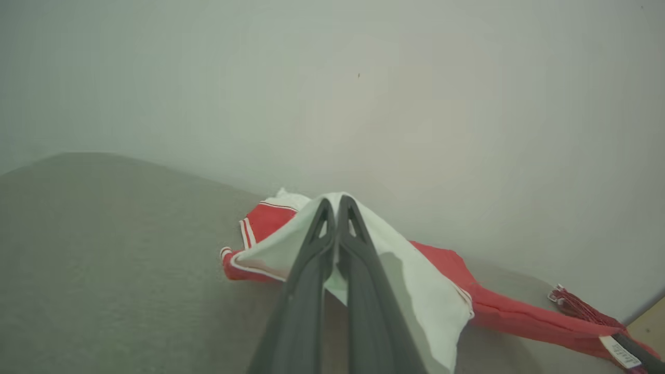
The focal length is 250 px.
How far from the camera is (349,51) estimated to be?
0.470 metres

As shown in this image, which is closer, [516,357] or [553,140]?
[516,357]

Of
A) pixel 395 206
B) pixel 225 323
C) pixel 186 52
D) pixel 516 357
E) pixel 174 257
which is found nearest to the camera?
pixel 225 323

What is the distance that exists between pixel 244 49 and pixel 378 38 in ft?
0.813

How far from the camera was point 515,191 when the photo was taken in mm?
639

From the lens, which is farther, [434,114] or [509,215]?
[509,215]

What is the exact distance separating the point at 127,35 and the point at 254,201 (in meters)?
0.376

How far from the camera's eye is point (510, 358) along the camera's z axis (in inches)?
13.03

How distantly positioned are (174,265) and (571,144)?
843mm

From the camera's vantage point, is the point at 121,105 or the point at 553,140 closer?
the point at 121,105

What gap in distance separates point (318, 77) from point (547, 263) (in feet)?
2.866

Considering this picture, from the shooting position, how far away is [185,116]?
50.1 centimetres

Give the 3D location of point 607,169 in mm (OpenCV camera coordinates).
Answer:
(726, -76, 629)

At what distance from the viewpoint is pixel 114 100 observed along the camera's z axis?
478 millimetres

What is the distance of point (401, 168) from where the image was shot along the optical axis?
1.924 ft

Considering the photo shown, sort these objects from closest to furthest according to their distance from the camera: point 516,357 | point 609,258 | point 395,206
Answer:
point 516,357
point 395,206
point 609,258

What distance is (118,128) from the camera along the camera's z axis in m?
0.501

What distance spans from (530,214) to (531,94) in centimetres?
32.7

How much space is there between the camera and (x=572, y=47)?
0.488 m

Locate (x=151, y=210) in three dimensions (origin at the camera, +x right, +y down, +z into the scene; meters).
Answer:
(-0.244, 0.016, 0.337)

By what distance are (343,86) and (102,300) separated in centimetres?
47.8

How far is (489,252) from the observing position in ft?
2.390

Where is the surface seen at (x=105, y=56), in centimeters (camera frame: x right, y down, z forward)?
(-41.6, -26.1, 44.3)
